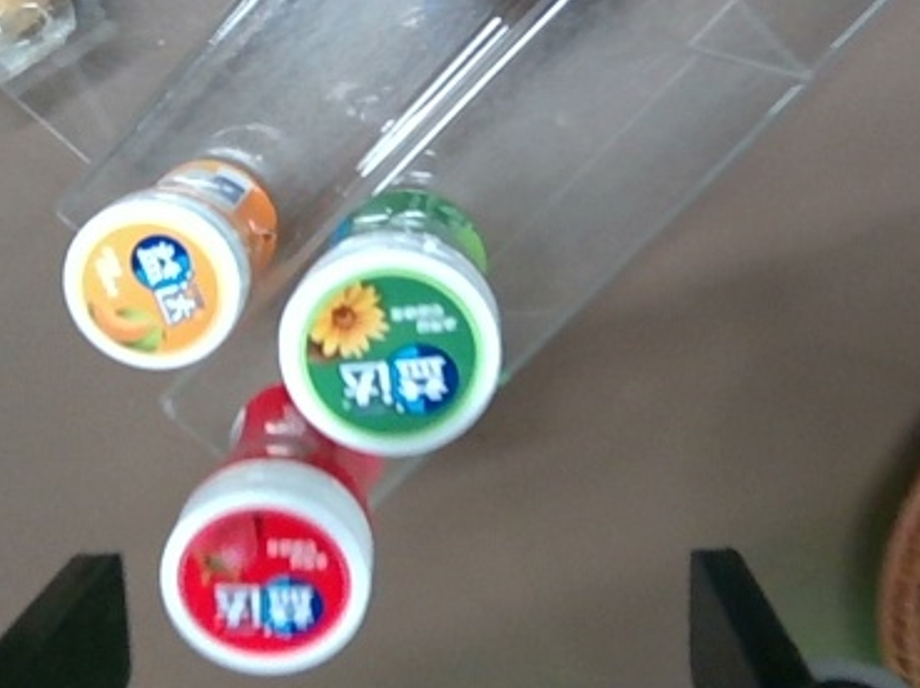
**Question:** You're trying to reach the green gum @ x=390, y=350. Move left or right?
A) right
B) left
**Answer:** B)

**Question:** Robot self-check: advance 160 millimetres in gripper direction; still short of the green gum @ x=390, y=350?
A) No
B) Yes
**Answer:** A)

